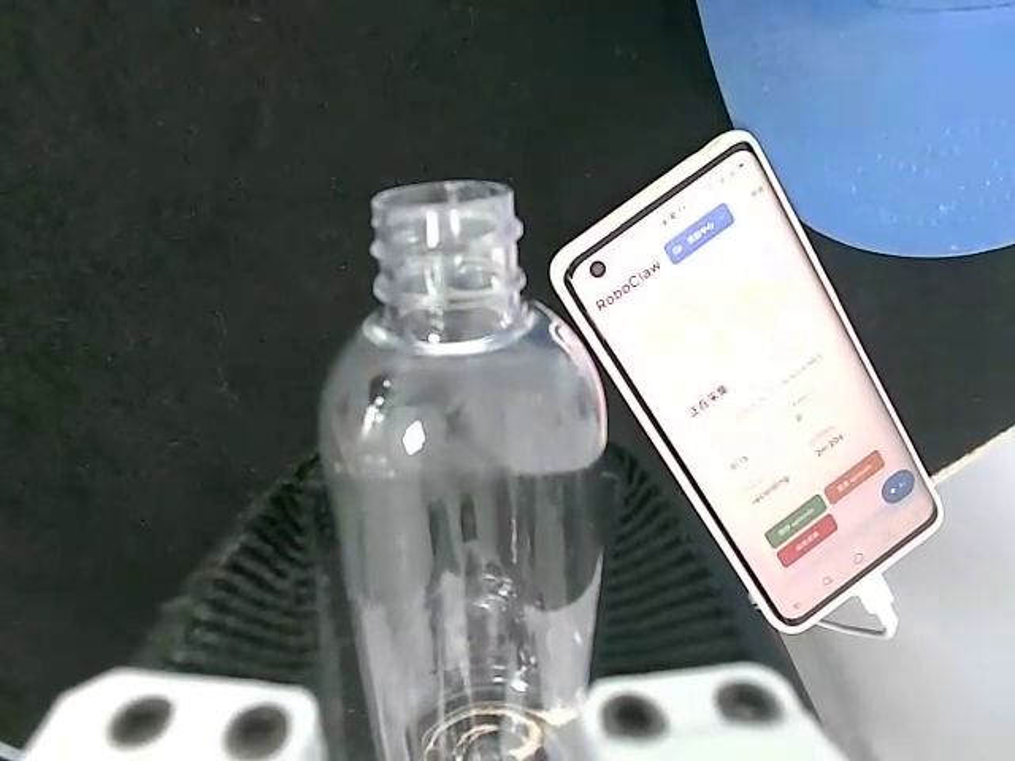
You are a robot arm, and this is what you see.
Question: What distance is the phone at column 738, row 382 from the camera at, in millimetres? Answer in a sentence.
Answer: The phone at column 738, row 382 is at a depth of 232 mm.

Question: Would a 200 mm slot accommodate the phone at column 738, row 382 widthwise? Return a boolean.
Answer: true

